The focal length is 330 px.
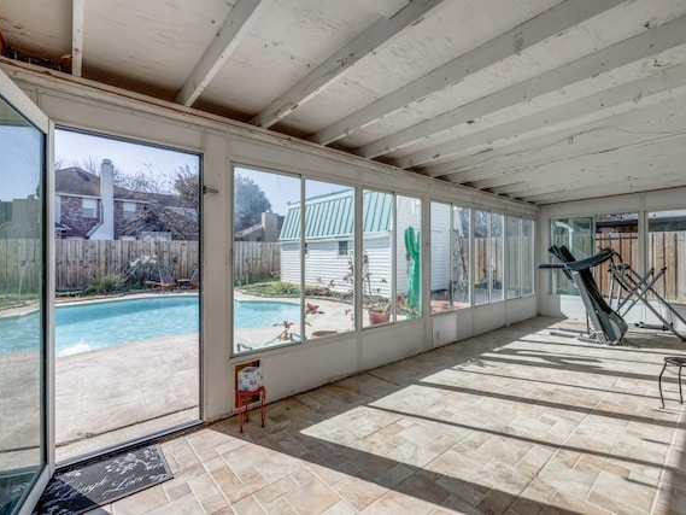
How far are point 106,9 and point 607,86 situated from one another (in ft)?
10.8

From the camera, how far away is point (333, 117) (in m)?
3.09

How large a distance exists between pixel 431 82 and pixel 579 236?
6.80m

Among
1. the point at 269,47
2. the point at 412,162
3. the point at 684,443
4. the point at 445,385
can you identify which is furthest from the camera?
the point at 412,162

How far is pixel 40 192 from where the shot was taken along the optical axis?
198cm

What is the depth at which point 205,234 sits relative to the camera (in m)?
2.73

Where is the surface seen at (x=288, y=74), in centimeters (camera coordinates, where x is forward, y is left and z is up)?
(234, 39, 131)

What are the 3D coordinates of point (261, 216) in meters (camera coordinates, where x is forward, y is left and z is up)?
(3.18, 0.80, 0.40)

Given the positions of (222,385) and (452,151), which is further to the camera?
(452,151)

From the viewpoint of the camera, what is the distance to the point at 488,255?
243 inches

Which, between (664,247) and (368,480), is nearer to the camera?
(368,480)

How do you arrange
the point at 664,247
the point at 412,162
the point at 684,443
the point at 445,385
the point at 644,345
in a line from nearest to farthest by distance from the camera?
1. the point at 684,443
2. the point at 445,385
3. the point at 412,162
4. the point at 644,345
5. the point at 664,247

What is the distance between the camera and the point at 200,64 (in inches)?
84.6

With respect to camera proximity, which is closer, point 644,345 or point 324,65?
point 324,65

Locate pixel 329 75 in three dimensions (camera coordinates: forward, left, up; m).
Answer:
(2.18, 0.09, 1.21)

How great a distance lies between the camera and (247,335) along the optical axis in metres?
3.08

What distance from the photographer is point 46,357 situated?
2.05 metres

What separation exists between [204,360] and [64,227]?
23.2ft

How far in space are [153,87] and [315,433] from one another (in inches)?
117

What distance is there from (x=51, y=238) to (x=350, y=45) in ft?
7.38

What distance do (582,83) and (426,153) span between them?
1.82 meters

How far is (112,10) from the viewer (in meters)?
1.70

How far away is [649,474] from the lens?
209cm
